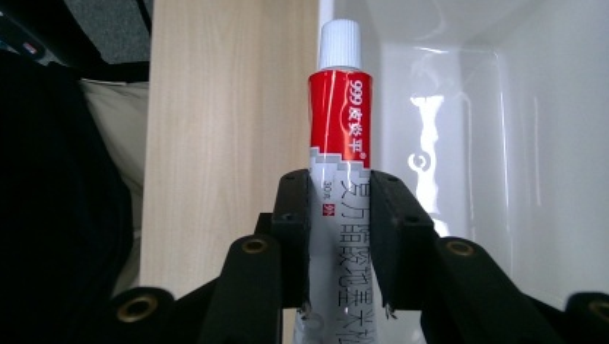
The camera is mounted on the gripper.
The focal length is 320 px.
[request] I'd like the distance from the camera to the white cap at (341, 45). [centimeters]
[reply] About 10.9cm.
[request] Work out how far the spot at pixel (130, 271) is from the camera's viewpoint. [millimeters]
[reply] About 358mm.
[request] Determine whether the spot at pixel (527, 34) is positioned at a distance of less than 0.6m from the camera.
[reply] Yes.
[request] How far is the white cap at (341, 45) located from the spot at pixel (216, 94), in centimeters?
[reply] About 20.7cm.
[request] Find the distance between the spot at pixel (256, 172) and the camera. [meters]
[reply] About 0.282m.
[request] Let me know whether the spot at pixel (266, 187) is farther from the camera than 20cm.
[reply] Yes.
